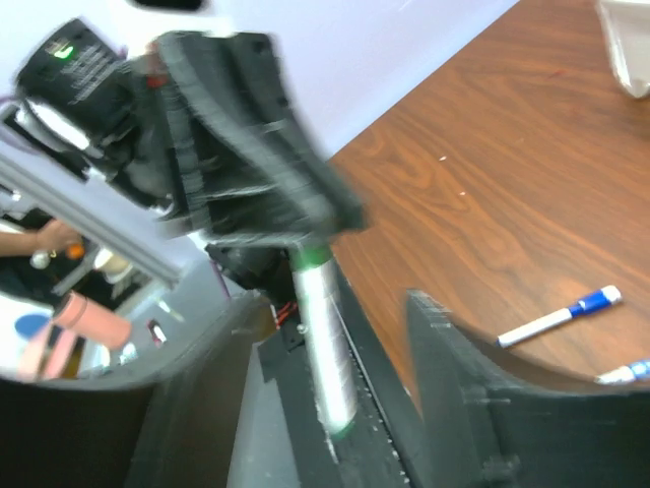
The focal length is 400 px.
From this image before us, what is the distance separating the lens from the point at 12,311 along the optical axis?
239.8 centimetres

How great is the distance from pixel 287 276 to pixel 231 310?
0.441 meters

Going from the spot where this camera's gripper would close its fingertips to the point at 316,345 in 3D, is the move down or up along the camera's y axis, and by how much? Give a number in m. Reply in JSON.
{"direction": "down", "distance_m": 0.028}

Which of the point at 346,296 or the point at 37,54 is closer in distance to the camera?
the point at 37,54

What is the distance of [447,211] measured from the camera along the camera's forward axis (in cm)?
52.5

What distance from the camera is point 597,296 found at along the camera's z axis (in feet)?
1.142

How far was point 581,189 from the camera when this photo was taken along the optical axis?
430 millimetres

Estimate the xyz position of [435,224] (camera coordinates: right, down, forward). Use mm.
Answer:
(134, -34, 525)

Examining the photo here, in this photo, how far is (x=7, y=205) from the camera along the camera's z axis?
0.885 m

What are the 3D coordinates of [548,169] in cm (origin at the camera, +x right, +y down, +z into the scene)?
(25.6, -9.6, 47.0)

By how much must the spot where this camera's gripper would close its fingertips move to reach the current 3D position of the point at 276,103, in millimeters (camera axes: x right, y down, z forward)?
(-26, -89, 44)

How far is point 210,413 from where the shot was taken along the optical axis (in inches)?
3.77

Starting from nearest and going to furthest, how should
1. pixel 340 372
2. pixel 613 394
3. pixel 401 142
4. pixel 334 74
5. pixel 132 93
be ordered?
pixel 613 394
pixel 340 372
pixel 132 93
pixel 401 142
pixel 334 74

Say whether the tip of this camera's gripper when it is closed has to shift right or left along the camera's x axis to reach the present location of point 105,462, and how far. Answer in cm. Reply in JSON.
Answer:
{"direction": "left", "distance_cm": 3.2}

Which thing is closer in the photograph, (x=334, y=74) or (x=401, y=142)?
(x=401, y=142)

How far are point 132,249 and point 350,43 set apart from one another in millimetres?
563

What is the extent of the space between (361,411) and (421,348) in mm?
339

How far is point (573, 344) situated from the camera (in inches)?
13.74

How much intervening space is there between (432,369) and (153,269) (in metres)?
0.807

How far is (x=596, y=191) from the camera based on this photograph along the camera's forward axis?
418 mm

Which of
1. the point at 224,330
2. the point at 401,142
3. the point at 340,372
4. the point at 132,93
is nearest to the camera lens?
the point at 224,330

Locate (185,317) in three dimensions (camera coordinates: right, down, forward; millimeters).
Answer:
(-273, 124, 736)

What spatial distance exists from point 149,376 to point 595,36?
70.4 centimetres

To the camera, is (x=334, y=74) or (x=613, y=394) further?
(x=334, y=74)

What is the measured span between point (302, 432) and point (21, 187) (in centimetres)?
60.0

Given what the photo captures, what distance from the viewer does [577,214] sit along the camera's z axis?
41.7 cm

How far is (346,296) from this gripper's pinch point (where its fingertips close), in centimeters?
39.7
